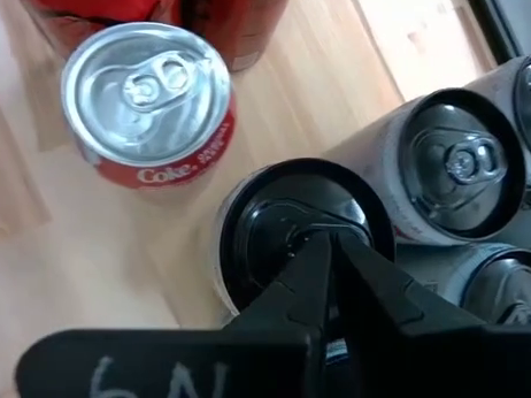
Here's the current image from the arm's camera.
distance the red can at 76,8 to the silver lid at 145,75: 43 mm
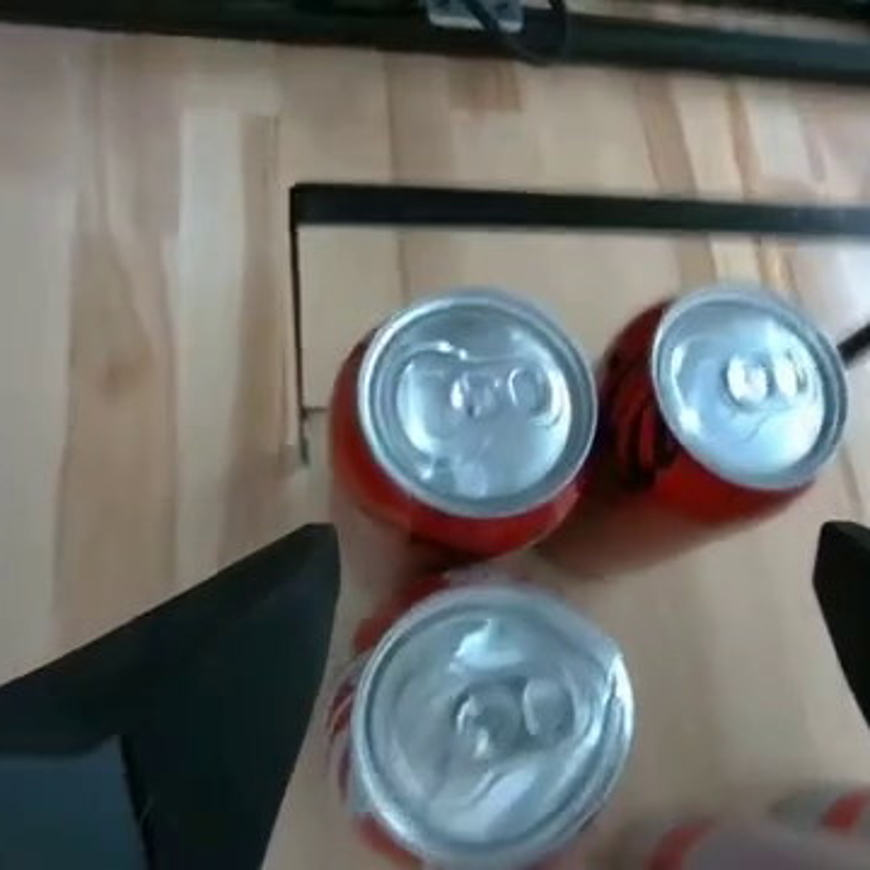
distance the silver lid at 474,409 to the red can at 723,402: 62 mm
